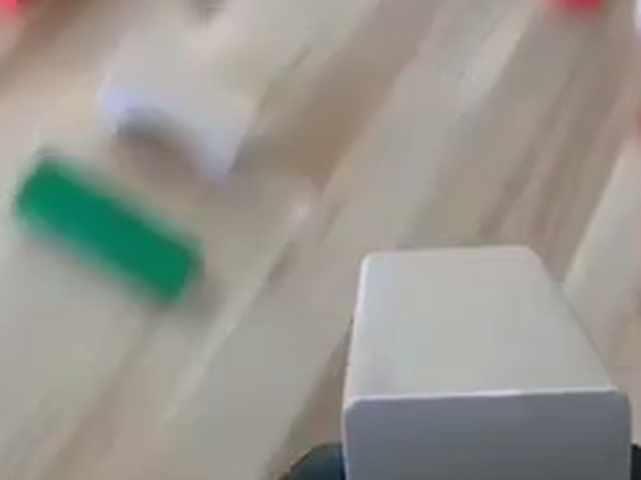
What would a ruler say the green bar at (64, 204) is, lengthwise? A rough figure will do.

0.08 metres

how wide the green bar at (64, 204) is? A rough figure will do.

0.03 metres

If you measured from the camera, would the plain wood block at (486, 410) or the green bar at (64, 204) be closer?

the plain wood block

